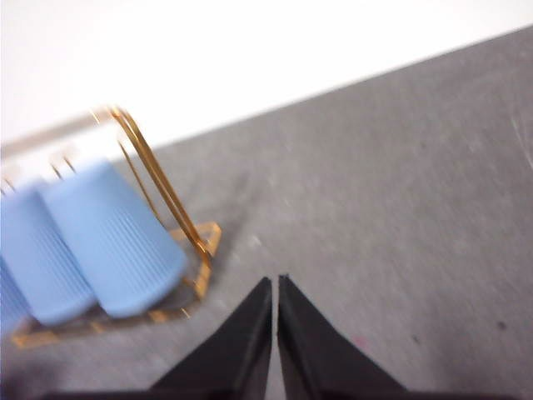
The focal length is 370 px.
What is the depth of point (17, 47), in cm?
69.5
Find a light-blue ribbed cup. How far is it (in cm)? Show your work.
Pixel: (132, 262)
Edge pixels: (77, 172), (156, 301)
Apparent span = √((156 - 77)² + (301 - 172)²) = 151 px
Physical span ≈ 12.2 cm
Distance = focal length · physical span / apparent span = 370 · 12.2 / 151 = 29.9 cm
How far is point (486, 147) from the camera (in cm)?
38.4
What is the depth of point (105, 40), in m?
0.676
